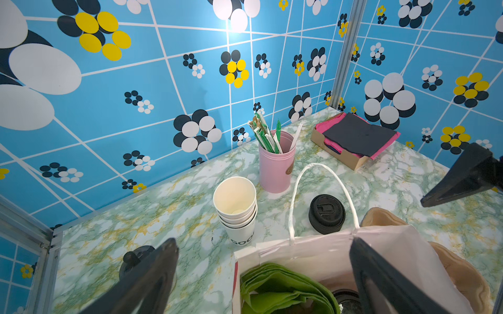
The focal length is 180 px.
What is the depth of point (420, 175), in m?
0.597
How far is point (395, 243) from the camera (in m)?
0.224
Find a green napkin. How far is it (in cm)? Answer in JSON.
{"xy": [283, 288], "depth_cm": 21.1}
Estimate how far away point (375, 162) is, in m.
0.645
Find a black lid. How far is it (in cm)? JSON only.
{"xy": [327, 213], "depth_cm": 44.8}
